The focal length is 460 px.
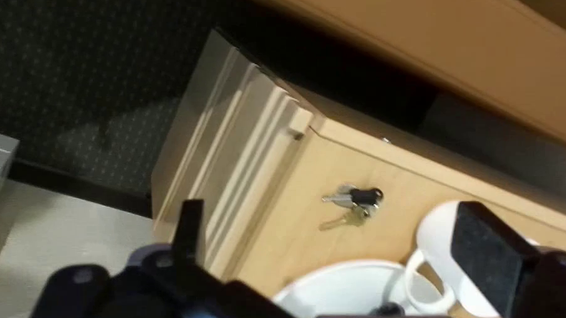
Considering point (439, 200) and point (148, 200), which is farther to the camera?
point (148, 200)

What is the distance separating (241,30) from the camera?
43.66 inches

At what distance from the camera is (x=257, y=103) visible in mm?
591

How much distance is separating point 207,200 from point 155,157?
0.593 metres

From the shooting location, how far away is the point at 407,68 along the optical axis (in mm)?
574

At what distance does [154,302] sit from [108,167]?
1.132 m

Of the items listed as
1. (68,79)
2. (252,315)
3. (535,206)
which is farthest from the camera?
(68,79)

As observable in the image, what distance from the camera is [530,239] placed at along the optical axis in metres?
0.625

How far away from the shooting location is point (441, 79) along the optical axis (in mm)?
572

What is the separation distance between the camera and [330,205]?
0.499m

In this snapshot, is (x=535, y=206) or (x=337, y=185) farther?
(x=535, y=206)

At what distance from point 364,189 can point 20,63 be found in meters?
0.884

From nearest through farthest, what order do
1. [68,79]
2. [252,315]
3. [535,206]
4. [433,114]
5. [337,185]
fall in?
1. [252,315]
2. [337,185]
3. [535,206]
4. [68,79]
5. [433,114]

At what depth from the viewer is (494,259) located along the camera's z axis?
0.139 meters

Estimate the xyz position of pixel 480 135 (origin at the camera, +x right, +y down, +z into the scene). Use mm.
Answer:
(458, -55, 1104)

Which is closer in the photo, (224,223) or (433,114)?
(224,223)

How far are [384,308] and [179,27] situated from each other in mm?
807

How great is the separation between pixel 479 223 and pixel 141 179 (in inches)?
44.76

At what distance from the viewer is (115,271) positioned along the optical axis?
0.896 m

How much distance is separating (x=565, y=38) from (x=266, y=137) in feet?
1.336

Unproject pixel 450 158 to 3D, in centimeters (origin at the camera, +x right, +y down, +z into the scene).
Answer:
(24.2, -0.1, 68.5)

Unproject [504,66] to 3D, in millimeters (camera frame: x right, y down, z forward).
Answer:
(274, -115, 592)

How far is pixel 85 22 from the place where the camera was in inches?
39.81
